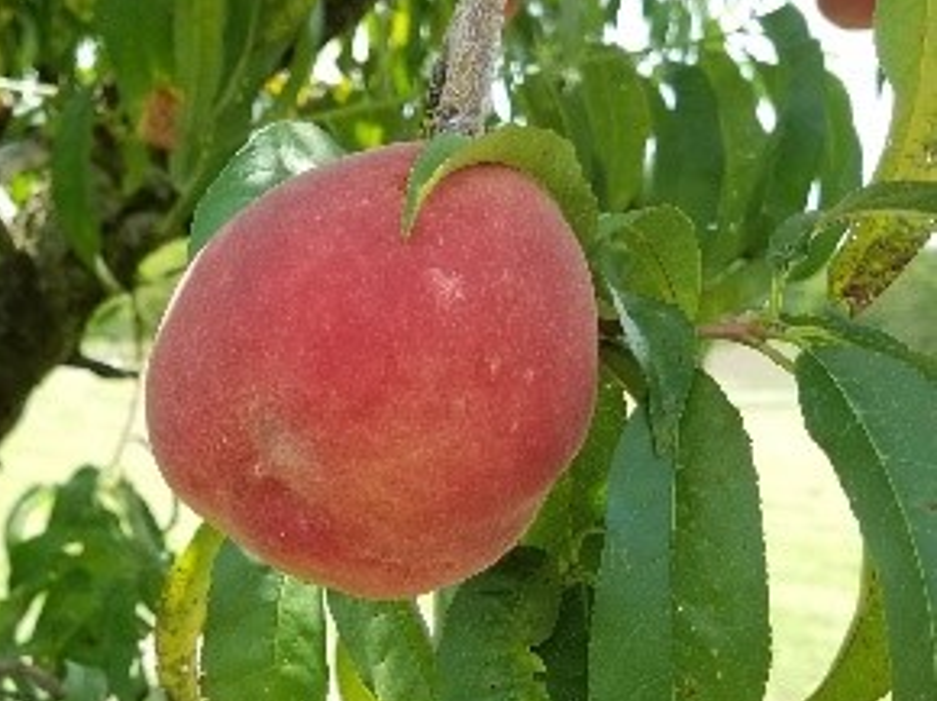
### Report the point-to-point distance between the green leaf at (680, 605) and the large peach at (379, 373). Tell me briefly.
Around 0.067 m.

### Estimate depth: pixel (822, 395). Tell me briefly.
Somewhere near 0.506 m.

### Please tell me the depth of pixel (302, 460) as seen from the camera. Tell me briefly.
Roughly 0.488 m from the viewpoint.

### Looking at this photo, what's the depth of the large peach at (379, 373)? Tell me briefly.
Around 0.481 m.

### Is distance camera to the green leaf at (680, 605) smaller than 0.3 m? (yes/no)
No.

### For this image, determine the depth of pixel (434, 463). Answer in a sentence.
The camera is 0.483 m from pixel (434, 463).

